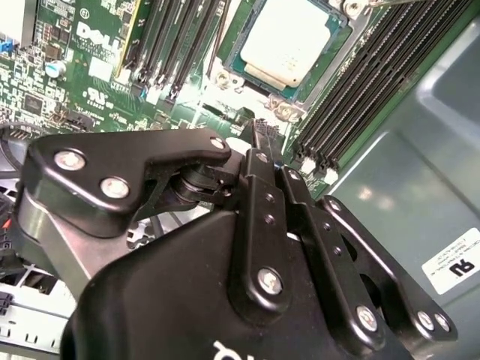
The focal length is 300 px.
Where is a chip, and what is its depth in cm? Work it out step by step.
Pixel: (32, 104)
Edge pixels: (24, 101), (42, 107)
Size in the image = √((42 − 24)² + (107 − 101)²) = 19 px
Real size ≈ 1.2 cm
Depth = focal length × real size ÷ size in the image = 300 × 1.2 ÷ 19 = 18.9 cm
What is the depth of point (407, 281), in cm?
10.1
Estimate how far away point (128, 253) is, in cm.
6.7
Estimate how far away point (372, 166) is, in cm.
20.5
